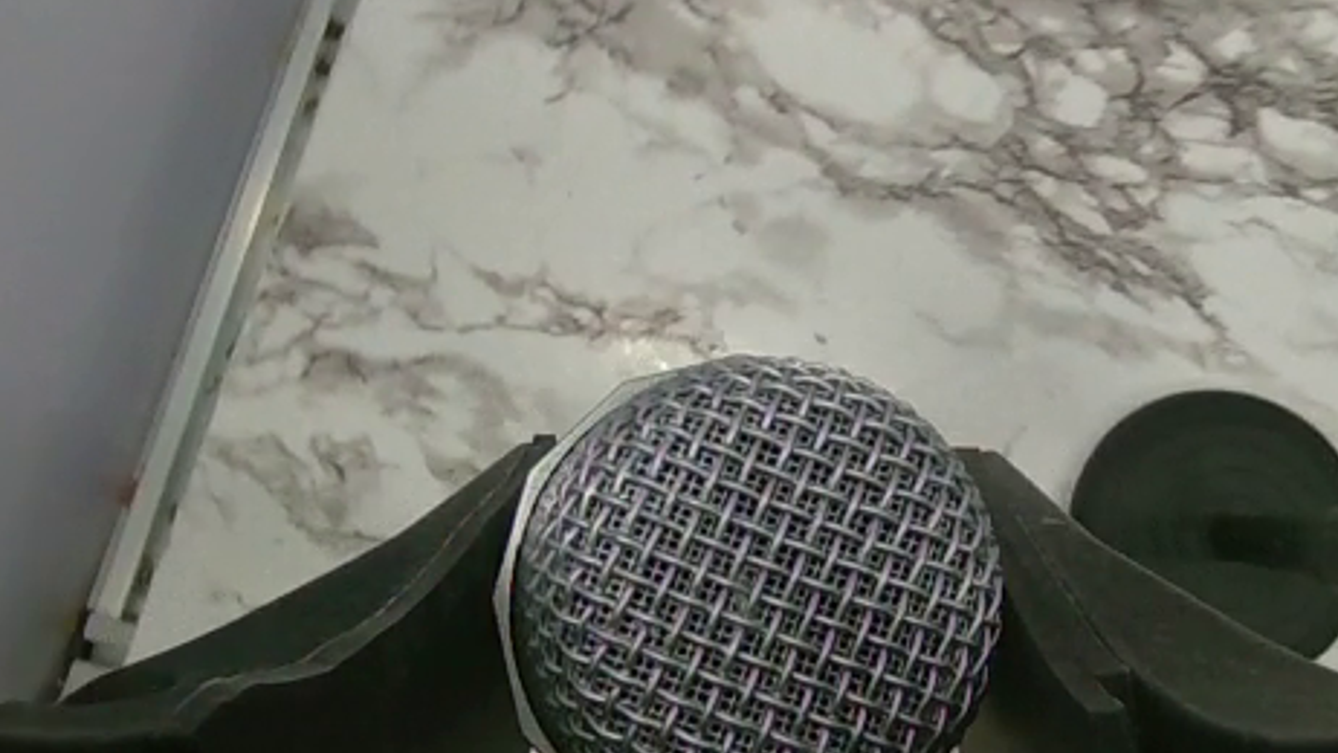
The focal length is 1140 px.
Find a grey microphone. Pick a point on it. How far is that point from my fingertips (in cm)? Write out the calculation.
Where the fingertips would meet: at (764, 475), depth ≈ 14.9 cm
Grey microphone: at (751, 586), depth ≈ 10.8 cm
Forward = object depth - fingertip depth = 10.8 - 14.9 = -4.1 cm
Right of the fingertips ≈ 0.1 cm
Down from the fingertips ≈ 0.5 cm
Total distance = √(forward² + right² + down²) = √((-4.1)² + 0.1² + 0.5²) = 4.1 cm
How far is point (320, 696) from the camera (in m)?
0.074
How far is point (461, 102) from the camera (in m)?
0.455
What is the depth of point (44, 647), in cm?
43.7
